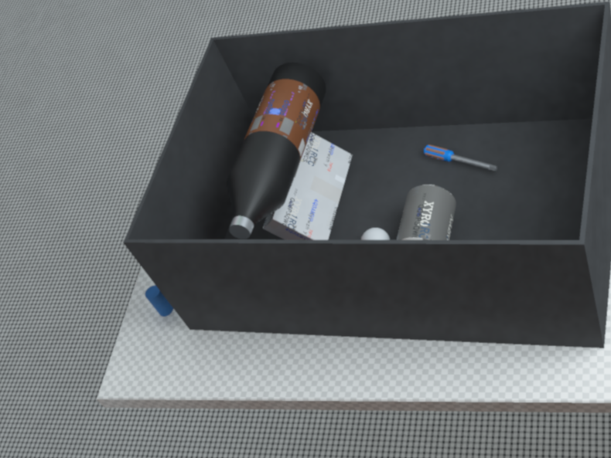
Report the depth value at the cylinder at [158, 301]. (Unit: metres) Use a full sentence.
From the lens, the cylinder at [158, 301] is about 1.48 m away.
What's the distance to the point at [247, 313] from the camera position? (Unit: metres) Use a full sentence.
The depth of the point at [247, 313] is 1.39 m.
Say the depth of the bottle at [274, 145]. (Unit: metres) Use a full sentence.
Looking through the camera, the bottle at [274, 145] is about 1.39 m away.
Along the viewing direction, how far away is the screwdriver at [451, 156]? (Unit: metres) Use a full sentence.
The distance between the lens and the screwdriver at [451, 156] is 1.50 m.
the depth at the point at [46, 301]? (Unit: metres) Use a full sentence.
The distance from the camera to the point at [46, 301] comes out to 2.59 m.
